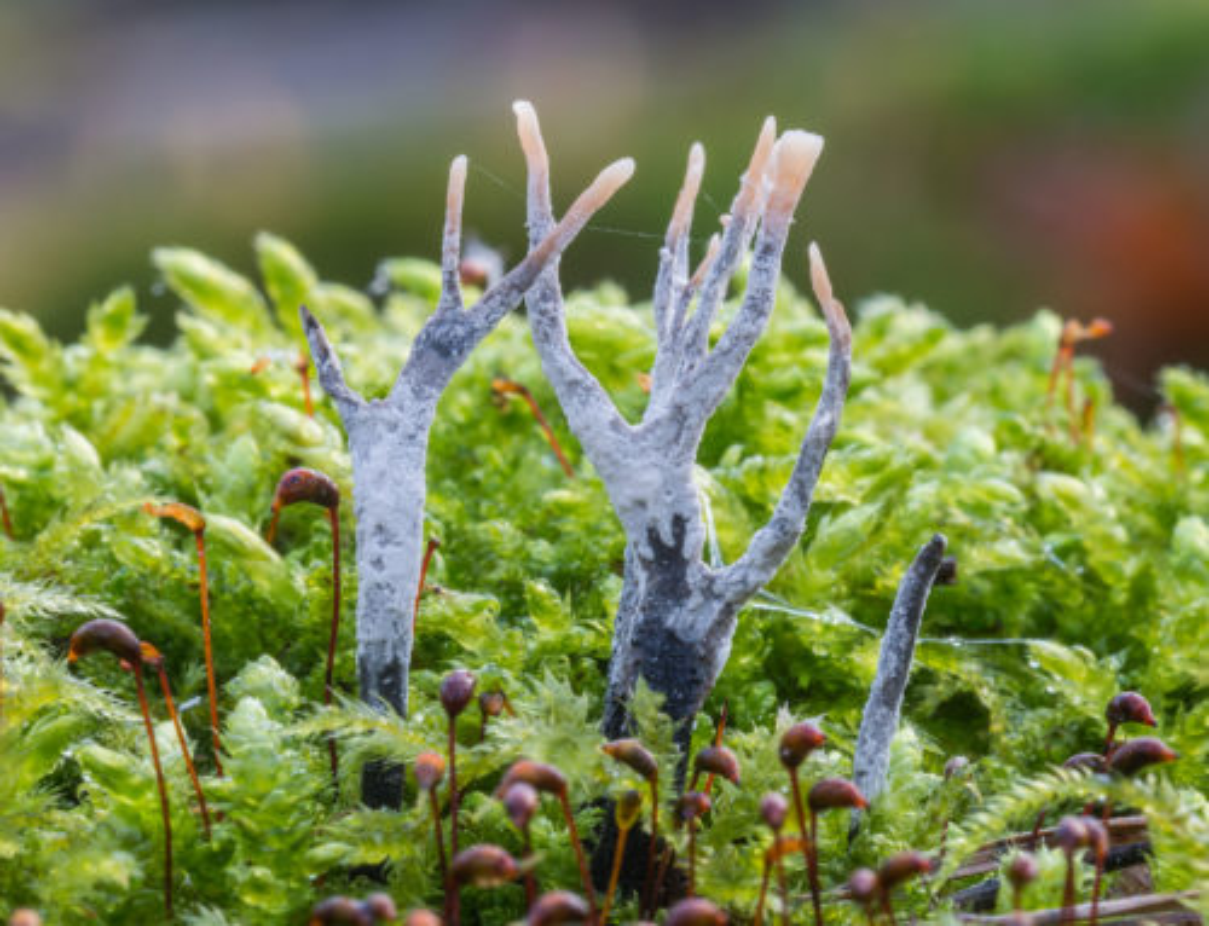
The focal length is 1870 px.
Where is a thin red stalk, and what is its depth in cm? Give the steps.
Location: (334, 634)
Opposite edges: (334, 506), (334, 786)
Size in pixels = 786 − 506 = 280 px
True size ≈ 1.4 cm
Depth = focal length × true size ÷ size in pixels = 1870 × 1.4 ÷ 280 = 9.3 cm
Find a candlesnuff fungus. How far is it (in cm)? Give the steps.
Location: (407, 443)
Opposite edges: (363, 801), (465, 158)
Size in pixels = √((465 − 363)² + (801 − 158)²) = 651 px
True size ≈ 3.0 cm
Depth = focal length × true size ÷ size in pixels = 1870 × 3.0 ÷ 651 = 8.6 cm
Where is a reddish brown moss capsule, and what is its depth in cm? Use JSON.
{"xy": [105, 641], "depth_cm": 8.3}
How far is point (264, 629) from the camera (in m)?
0.109
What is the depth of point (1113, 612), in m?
0.119
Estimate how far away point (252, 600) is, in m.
0.109
